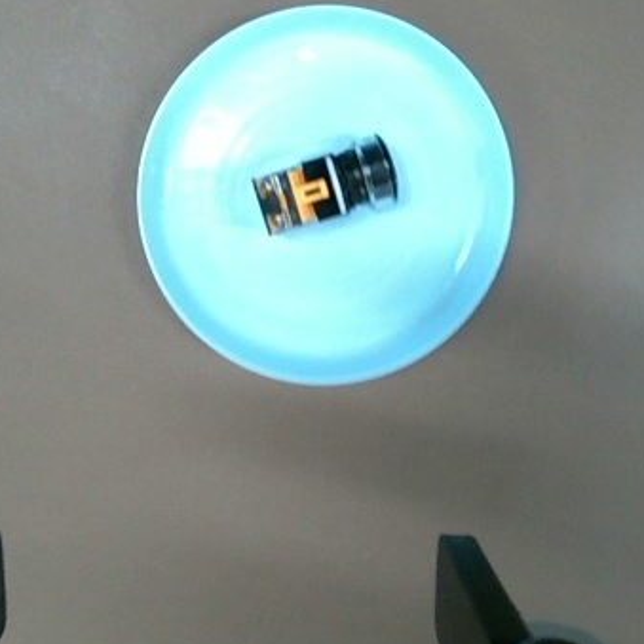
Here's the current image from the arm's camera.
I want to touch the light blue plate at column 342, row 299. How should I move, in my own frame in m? 0.050 meters right, then 0.042 meters up, then 0.225 meters forward.
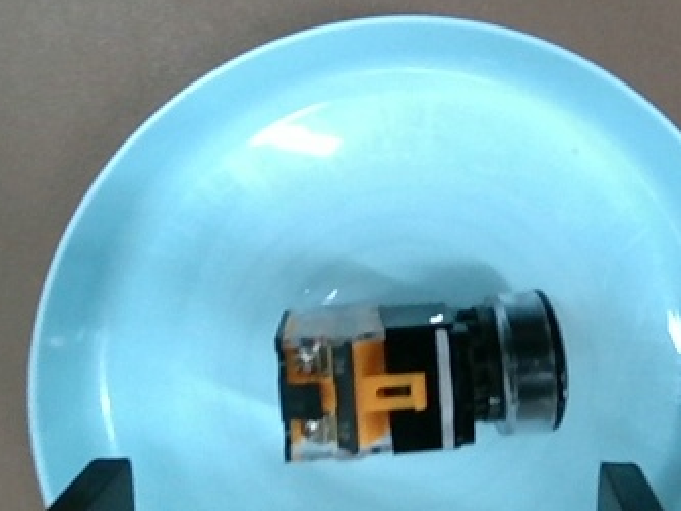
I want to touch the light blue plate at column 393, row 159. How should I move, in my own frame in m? 0.005 meters right, then 0.071 meters up, then 0.047 meters forward.
